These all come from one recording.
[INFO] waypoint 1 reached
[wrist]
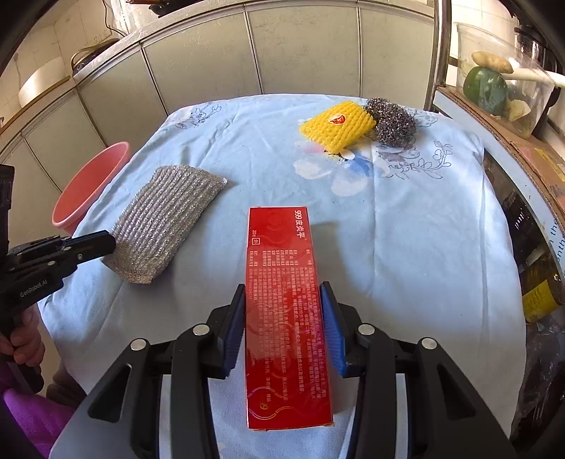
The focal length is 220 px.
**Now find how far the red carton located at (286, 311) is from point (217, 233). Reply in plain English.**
I get 9.6cm.

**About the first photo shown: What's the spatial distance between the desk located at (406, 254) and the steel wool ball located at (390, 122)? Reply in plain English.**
Close to 15.4cm.

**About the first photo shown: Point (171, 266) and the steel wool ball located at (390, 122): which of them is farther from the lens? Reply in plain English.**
The steel wool ball located at (390, 122) lies farther out.

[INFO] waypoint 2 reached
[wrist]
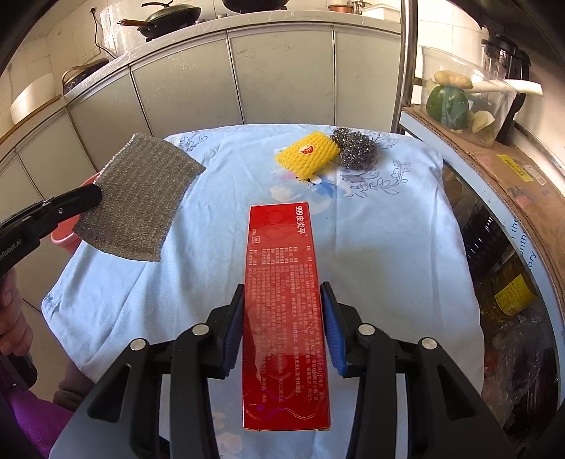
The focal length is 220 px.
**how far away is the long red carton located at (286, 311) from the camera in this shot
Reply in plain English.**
Maybe 10.3cm.

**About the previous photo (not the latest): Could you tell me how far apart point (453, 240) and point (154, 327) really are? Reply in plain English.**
Just about 24.5cm.

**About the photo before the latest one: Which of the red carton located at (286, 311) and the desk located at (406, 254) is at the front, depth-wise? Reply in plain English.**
It looks like the red carton is nearer.

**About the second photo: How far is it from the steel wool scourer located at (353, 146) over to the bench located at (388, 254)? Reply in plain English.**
Around 14.9cm.

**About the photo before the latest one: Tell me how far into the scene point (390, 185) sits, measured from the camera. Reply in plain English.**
Its depth is about 18.2cm.

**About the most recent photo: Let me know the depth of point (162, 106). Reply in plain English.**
That's 65.9cm.

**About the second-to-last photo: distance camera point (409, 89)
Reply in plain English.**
That's 67.7cm.

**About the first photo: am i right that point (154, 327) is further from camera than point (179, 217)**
nope

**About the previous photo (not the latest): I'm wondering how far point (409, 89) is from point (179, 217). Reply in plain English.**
The distance is about 102.1cm.

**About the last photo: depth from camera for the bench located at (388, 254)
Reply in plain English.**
Approximately 19.1cm.

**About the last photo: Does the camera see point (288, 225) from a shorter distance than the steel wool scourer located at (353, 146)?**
yep

